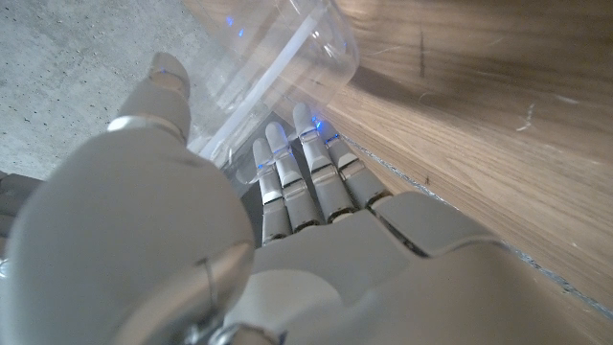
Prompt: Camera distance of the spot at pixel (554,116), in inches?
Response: That's 3.8in.

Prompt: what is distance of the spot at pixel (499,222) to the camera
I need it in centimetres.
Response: It's roughly 19.7cm from the lens.

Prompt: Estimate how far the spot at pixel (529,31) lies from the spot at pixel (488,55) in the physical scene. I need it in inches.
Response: 0.7in or so.

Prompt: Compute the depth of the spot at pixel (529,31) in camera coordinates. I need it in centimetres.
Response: 8.2cm.

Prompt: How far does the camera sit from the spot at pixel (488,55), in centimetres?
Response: The depth is 9.8cm.

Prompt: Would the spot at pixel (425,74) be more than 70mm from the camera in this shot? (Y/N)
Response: Y

